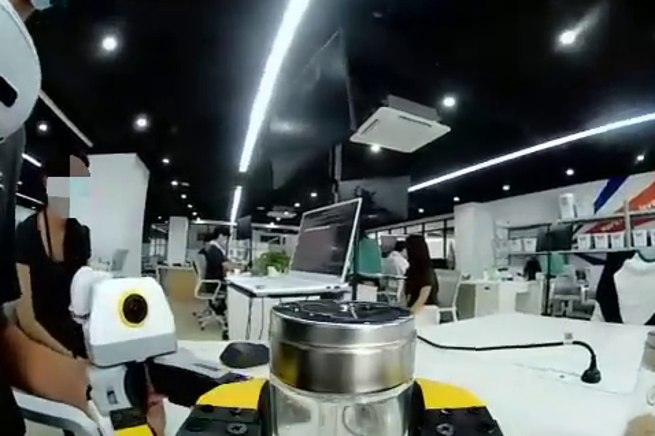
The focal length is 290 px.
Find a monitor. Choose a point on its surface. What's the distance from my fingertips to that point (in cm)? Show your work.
Where the fingertips would meet: pixel (364, 370), depth ≈ 12.8 cm
Monitor: pixel (326, 232), depth ≈ 90.2 cm
Ahead = object depth - fingertip depth = 90.2 - 12.8 = 77.4 cm
Right of the fingertips ≈ -5.4 cm
Down from the fingertips ≈ -11.7 cm
Straight-line distance = √(ahead² + right² + down²) = √(77.4² + (-5.4)² + (-11.7)²) = 78.5 cm
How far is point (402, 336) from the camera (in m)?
0.090
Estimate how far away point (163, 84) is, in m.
2.535
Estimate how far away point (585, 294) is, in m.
2.931
